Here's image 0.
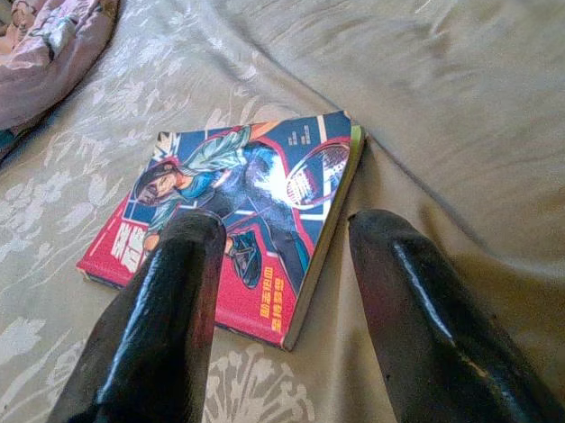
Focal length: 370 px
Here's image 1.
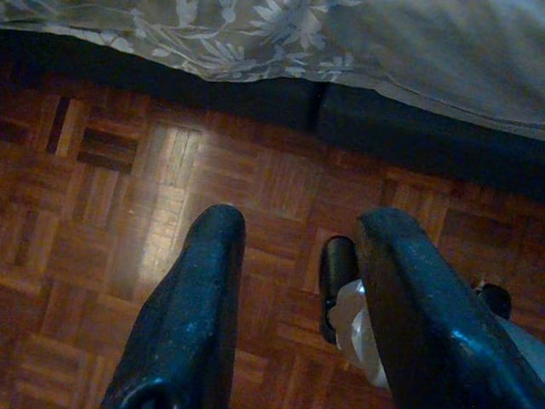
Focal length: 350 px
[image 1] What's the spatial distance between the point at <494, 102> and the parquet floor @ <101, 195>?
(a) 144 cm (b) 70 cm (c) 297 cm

(b)

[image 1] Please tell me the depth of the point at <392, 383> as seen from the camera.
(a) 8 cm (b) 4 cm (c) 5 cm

(a)

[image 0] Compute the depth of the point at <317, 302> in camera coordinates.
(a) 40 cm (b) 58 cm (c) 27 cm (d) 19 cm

(d)

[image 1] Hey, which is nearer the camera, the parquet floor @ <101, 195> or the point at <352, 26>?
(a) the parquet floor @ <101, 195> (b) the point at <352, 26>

(b)

